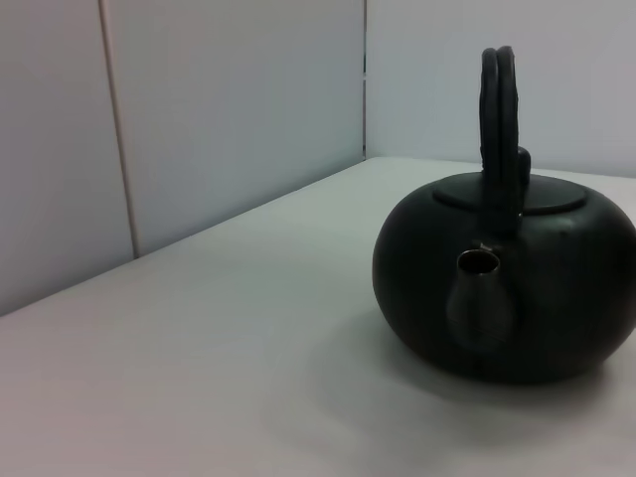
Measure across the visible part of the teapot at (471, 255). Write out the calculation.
Actual size ≈ 11.5 cm
Opposite edges: (384, 316), (575, 184)
Size in the image = √((575 - 384)² + (316 - 184)²) = 232 px
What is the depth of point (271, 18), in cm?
57.8
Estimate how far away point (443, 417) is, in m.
0.276
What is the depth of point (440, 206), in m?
0.293
